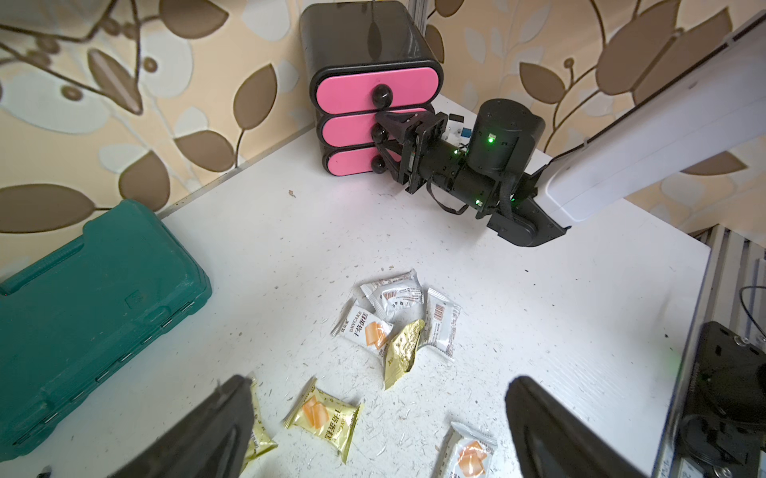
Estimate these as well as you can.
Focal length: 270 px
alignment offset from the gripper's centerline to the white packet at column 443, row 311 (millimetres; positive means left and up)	-84, -160
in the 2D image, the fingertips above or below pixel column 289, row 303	below
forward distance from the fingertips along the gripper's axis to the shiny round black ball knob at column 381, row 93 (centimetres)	37
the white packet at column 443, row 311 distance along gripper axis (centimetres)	22
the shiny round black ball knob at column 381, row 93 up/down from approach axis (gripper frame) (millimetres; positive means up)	88
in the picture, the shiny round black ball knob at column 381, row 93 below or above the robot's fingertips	above
